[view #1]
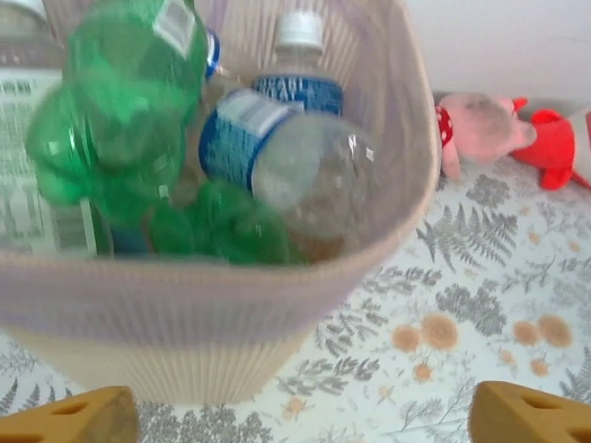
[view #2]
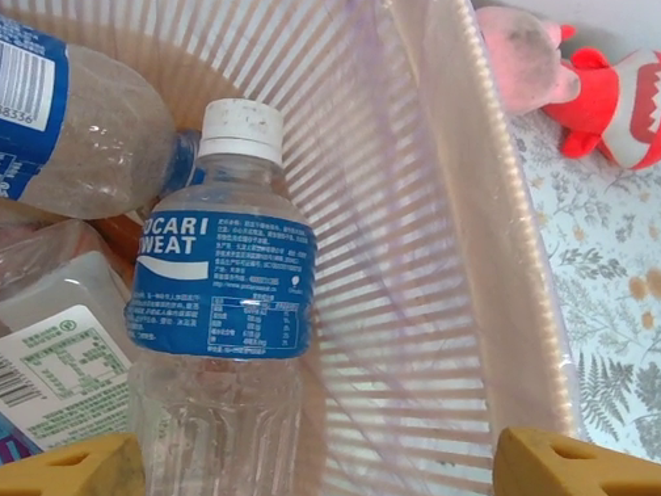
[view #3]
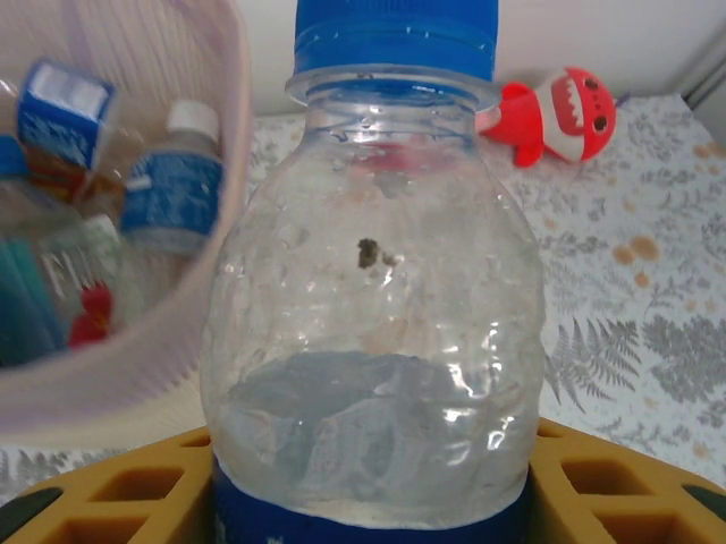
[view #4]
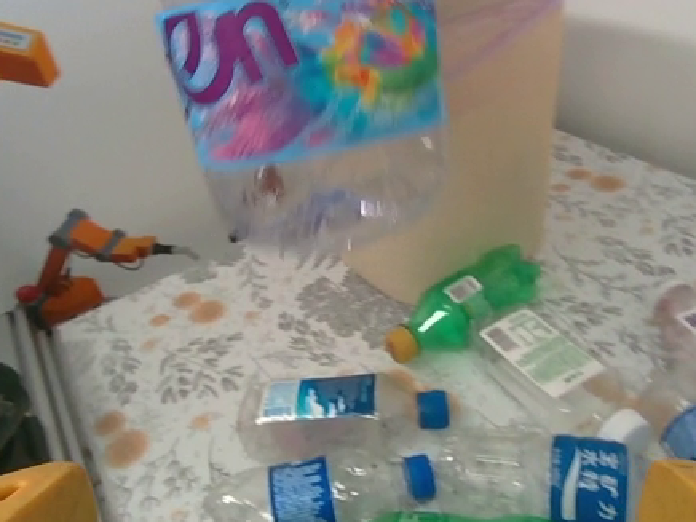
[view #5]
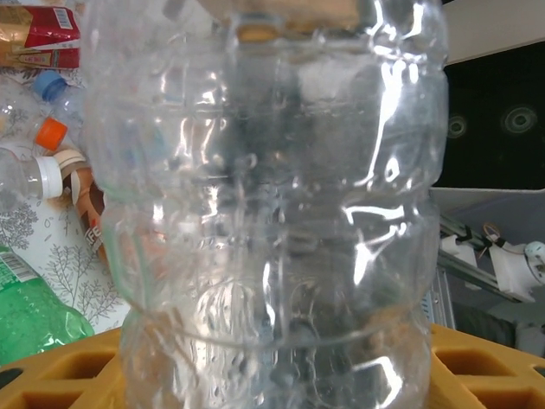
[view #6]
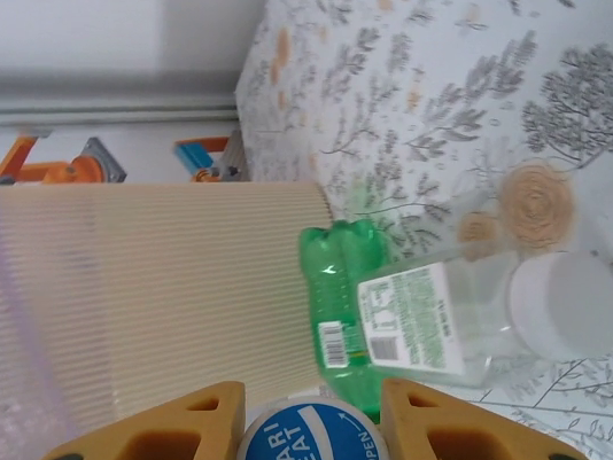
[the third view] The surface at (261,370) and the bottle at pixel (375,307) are 19 mm apart.
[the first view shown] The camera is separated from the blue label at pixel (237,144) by 223 mm.
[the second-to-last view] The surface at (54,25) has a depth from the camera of 357 mm.
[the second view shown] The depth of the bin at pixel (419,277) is 150 mm.
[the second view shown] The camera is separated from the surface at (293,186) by 199 mm.
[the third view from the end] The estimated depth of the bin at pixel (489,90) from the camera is 514 mm.
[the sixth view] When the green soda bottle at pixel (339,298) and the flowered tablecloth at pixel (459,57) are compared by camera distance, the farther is the green soda bottle.
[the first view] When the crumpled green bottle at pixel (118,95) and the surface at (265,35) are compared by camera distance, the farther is the surface at (265,35).
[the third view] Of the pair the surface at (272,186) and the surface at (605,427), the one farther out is the surface at (605,427).
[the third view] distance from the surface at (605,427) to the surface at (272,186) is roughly 509 mm
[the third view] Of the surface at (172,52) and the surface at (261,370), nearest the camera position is the surface at (261,370).
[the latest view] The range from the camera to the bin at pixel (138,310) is 325 mm.
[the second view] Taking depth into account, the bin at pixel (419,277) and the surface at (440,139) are 39 mm apart.
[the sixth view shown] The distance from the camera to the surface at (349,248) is 313 mm.
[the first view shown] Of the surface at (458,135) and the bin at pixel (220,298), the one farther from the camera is the surface at (458,135).
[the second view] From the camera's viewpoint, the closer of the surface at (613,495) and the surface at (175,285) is the surface at (613,495).
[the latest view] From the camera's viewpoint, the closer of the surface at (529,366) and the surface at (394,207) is the surface at (529,366).
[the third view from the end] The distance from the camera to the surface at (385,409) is 474 mm.
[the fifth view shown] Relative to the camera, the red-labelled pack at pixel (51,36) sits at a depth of 355 mm.
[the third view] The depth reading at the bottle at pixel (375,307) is 65 mm.
